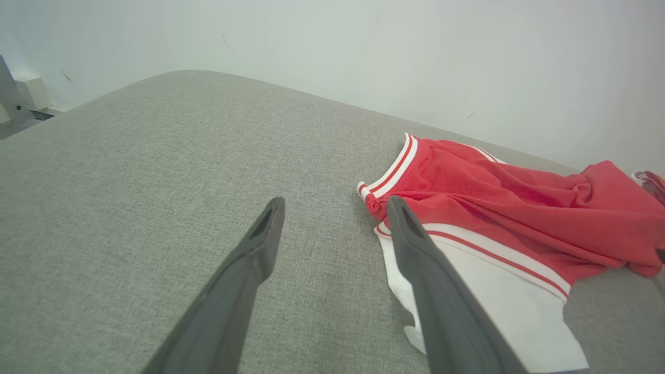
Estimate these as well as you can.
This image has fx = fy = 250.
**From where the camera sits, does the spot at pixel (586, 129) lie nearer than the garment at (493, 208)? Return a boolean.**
False

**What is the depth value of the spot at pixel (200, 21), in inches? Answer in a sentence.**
The spot at pixel (200, 21) sits about 20.6in away.

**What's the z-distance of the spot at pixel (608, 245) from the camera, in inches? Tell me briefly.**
Looks like 7.7in.

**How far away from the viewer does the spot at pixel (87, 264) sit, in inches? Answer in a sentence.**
It's roughly 5.8in from the lens.

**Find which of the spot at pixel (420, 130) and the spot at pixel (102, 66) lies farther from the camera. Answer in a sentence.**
The spot at pixel (102, 66) is further.

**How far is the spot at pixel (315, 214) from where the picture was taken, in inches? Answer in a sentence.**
Its depth is about 8.1in.

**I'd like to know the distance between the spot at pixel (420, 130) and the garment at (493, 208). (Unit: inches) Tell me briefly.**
About 9.0in apart.

